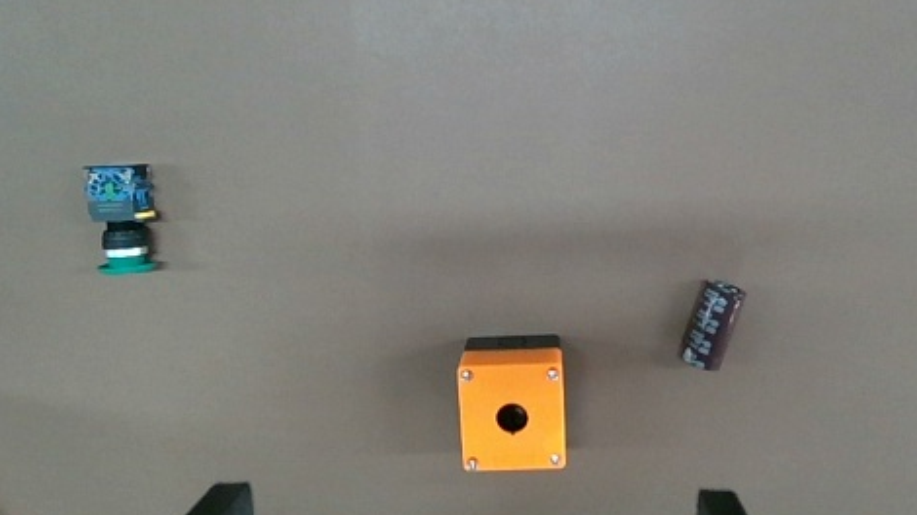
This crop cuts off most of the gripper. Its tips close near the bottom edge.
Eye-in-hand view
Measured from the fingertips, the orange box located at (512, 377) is 35 cm away.
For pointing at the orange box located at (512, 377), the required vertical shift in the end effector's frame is down.
